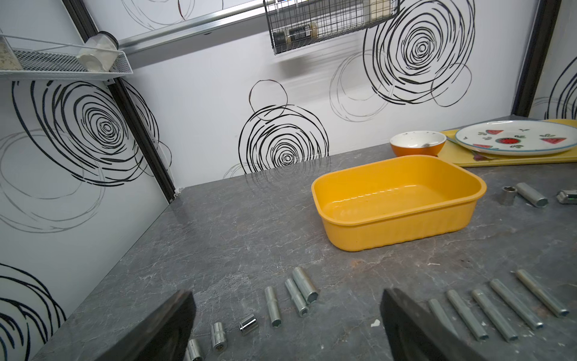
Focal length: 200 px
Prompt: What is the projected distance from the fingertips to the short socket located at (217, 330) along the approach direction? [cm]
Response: Approx. 8.2 cm.

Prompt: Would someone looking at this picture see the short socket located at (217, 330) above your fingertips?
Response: No.

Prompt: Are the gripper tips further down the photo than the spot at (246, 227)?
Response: Yes.

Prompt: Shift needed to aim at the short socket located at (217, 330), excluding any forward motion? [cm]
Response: About 8.5 cm to the left and 17.5 cm down.

